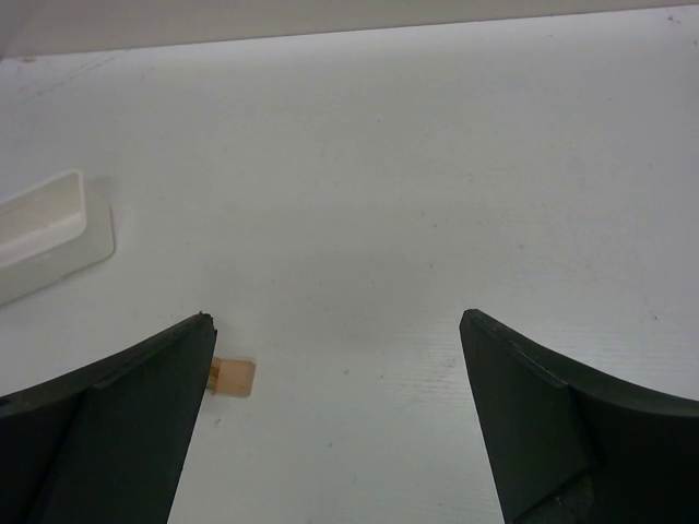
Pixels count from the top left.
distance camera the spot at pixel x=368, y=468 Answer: 35.6 cm
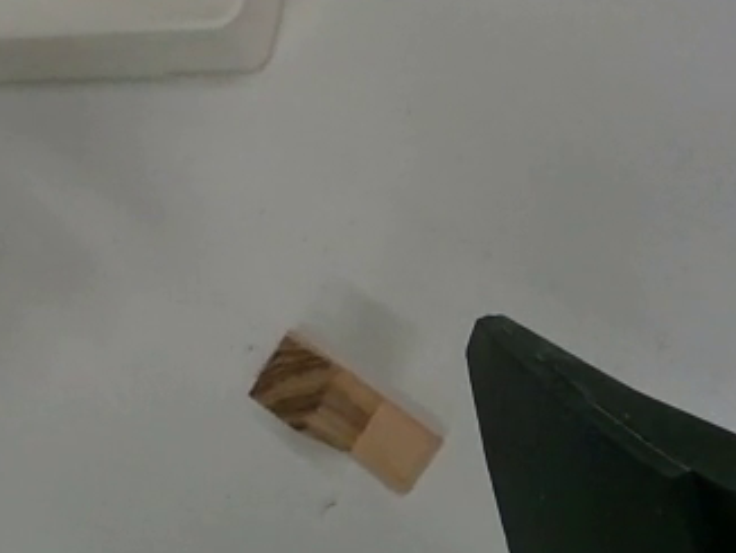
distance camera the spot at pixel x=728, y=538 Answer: 7.6 cm
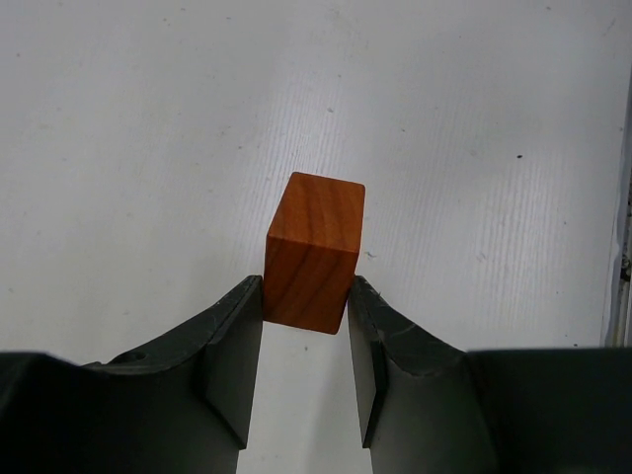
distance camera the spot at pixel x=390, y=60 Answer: 33.1 cm
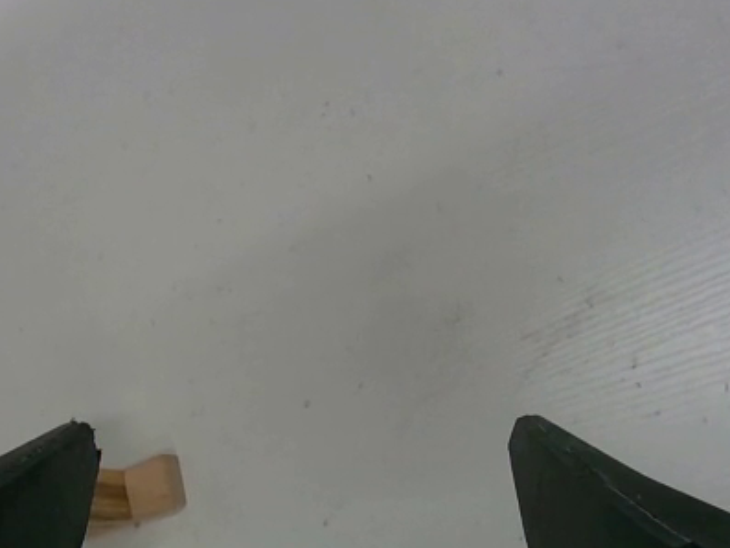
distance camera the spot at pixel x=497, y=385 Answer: 35.1 cm
